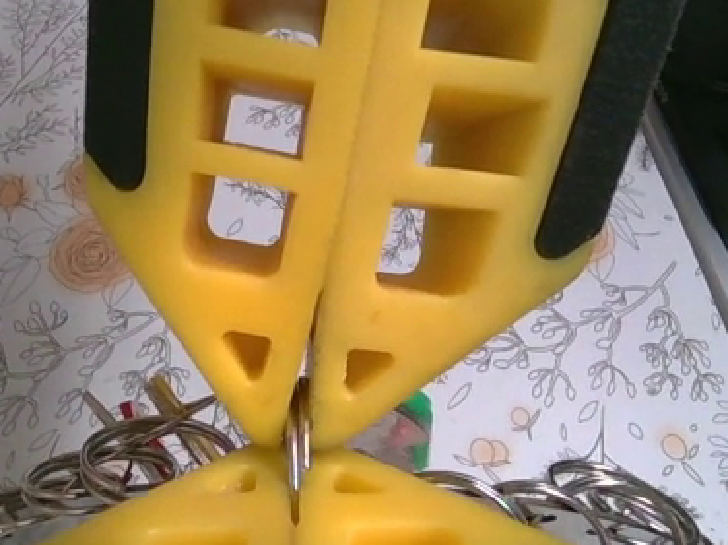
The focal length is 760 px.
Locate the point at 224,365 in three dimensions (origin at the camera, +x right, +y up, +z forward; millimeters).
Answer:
(-15, -10, 84)

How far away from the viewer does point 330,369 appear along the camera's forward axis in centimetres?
8.4

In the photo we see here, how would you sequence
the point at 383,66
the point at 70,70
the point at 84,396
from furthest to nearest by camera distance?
the point at 70,70
the point at 84,396
the point at 383,66

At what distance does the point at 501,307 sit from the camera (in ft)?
0.269

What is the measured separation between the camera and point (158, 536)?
7.2 cm

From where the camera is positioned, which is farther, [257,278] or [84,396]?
[84,396]

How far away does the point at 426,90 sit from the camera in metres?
0.071

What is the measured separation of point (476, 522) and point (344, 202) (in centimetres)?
3.3

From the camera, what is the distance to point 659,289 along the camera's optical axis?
0.326 meters

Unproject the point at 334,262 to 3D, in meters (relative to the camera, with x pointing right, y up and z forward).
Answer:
(-0.003, 0.001, 0.079)

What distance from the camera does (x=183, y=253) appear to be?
0.258 ft

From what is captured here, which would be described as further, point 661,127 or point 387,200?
point 661,127

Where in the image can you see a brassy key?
[162,406]

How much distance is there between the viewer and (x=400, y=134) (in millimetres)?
73

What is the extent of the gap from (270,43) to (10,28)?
378mm

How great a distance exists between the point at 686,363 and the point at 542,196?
0.850 ft

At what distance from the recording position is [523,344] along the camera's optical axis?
309 millimetres

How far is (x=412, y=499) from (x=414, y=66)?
4.2 cm
